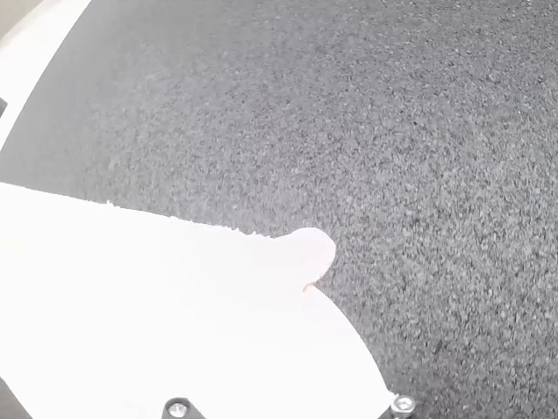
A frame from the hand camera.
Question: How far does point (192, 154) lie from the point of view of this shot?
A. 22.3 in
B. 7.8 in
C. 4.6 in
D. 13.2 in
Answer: D

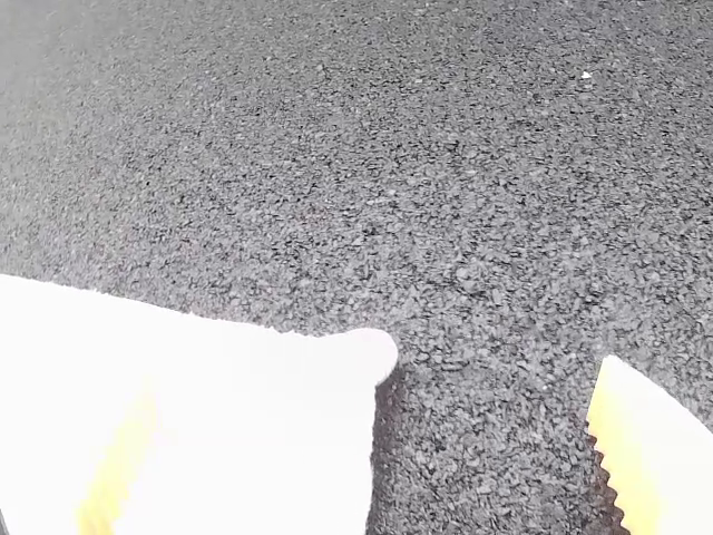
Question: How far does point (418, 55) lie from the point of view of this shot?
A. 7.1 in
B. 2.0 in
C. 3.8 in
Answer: A

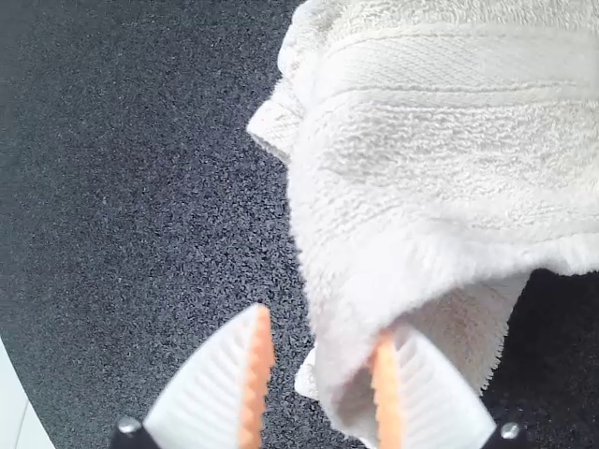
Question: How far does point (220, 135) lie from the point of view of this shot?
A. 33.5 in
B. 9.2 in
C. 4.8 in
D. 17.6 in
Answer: B

